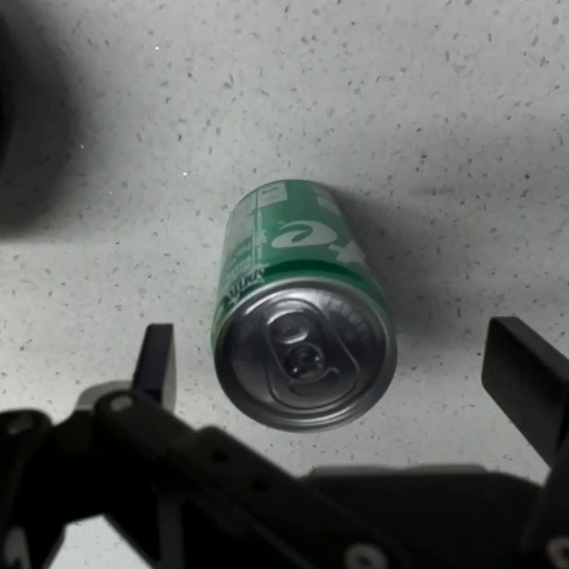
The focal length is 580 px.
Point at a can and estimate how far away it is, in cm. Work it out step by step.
Location: (302, 322)
Edge pixels: (213, 317), (382, 293)
Apparent span = sqrt((382 - 213)^2 + (317 - 293)^2) = 171 px
True span ≈ 5.0 cm
Distance from the camera = focal length * true span / apparent span = 580 * 5.0 / 171 = 17.0 cm
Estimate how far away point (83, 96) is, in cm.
24.3
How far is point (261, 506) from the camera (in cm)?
7.9
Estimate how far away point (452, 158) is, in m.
0.25
